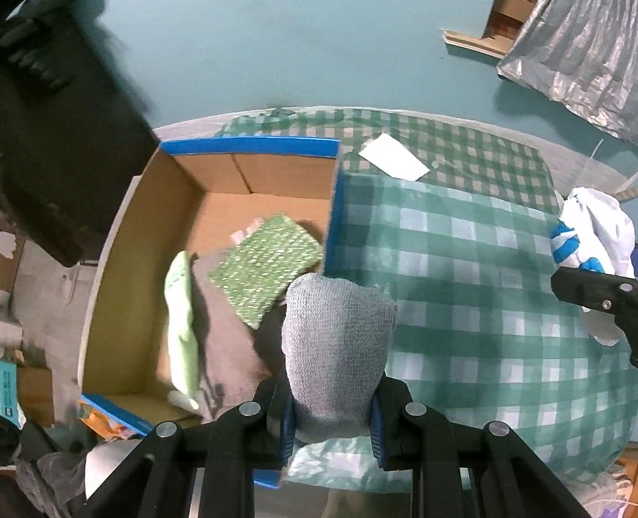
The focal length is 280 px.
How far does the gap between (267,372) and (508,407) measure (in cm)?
28.1

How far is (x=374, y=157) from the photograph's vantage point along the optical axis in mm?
770

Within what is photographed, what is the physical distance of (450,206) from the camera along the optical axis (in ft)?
1.107

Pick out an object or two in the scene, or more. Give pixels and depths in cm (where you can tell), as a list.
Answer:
- lime cloth (182,323): 25.3 cm
- brownish-grey cloth (230,341): 25.8 cm
- blue cardboard box (334,214)
- green checked tablecloth (468,296): 29.4 cm

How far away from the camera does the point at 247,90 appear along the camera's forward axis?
0.755 meters

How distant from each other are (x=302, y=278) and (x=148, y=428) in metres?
0.214

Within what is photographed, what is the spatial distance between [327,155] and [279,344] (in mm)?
185

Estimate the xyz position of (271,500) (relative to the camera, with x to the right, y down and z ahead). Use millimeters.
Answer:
(-134, 631, 529)

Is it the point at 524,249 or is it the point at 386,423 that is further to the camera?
the point at 524,249

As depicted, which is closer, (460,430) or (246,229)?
(460,430)

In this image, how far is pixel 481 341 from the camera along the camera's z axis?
0.273m

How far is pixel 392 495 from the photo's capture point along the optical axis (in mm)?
219

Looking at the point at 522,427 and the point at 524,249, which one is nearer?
the point at 522,427

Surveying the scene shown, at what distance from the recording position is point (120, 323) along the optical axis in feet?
0.834

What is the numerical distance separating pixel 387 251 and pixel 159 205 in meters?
0.286

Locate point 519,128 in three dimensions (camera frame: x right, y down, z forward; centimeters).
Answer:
(67.6, -46.8, 70.4)

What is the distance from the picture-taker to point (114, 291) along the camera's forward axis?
244mm

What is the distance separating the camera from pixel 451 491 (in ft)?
0.133
